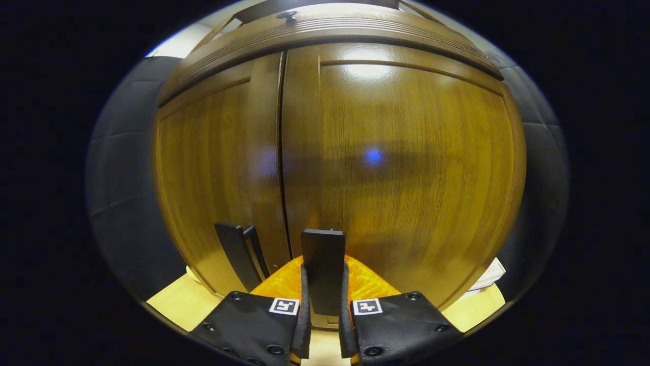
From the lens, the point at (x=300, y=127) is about 12.0 centimeters away.
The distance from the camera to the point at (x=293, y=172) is 13.1 centimeters.
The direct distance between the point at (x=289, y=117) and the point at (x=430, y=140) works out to 12.0 centimeters.
